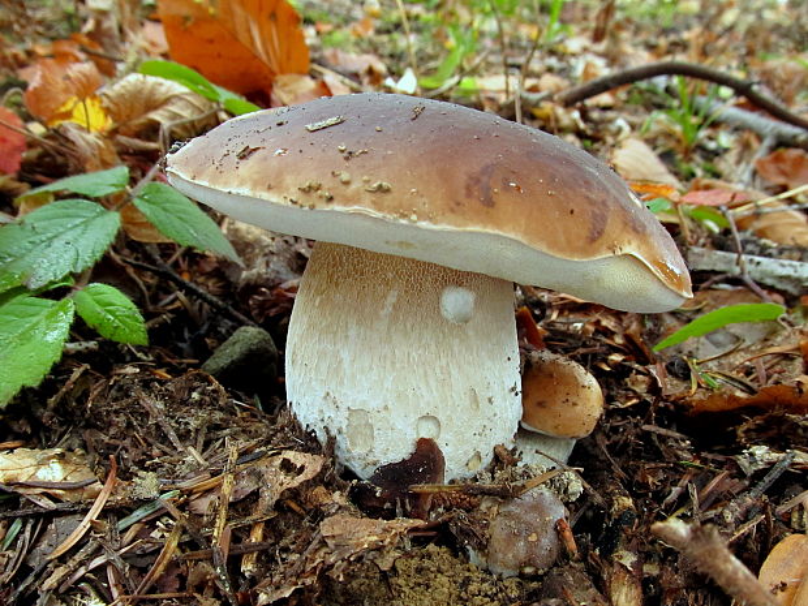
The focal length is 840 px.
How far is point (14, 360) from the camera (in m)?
0.227
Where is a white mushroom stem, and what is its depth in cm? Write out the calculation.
Position in the image: (403, 360)
Edge pixels: (296, 305), (518, 417)
Apparent span = sqrt((518 - 296)^2 + (417 - 305)^2) = 249 px
Actual span: about 7.2 cm
Depth = focal length * actual span / apparent span = 840 * 7.2 / 249 = 24.3 cm
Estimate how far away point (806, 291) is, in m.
0.371
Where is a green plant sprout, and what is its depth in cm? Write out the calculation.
Position in the image: (722, 321)
Edge pixels: (653, 347), (781, 305)
Apparent span = sqrt((781 - 653)^2 + (347 - 305)^2) = 135 px
Actual span: about 4.5 cm
Depth = focal length * actual span / apparent span = 840 * 4.5 / 135 = 28.0 cm
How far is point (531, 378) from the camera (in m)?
0.274
